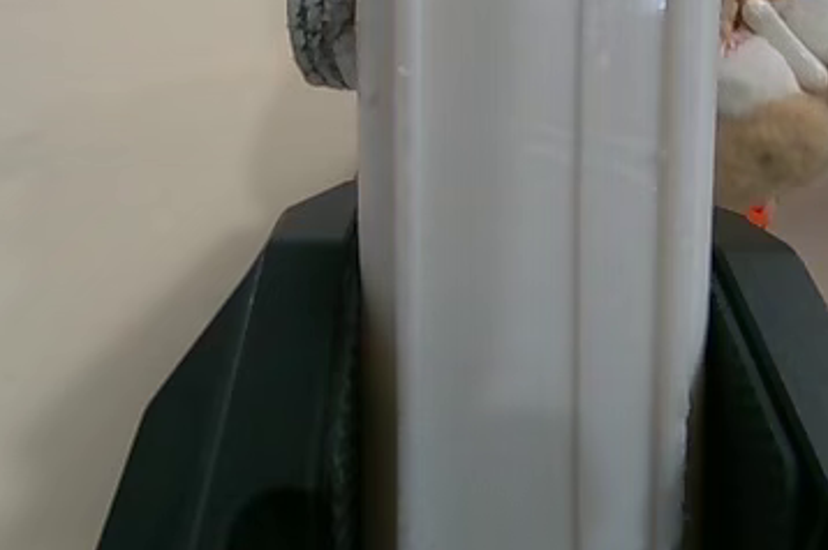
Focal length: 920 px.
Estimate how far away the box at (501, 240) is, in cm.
6.8
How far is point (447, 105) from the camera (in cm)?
6.7
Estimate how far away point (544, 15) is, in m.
0.067
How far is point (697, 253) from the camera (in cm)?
6.7
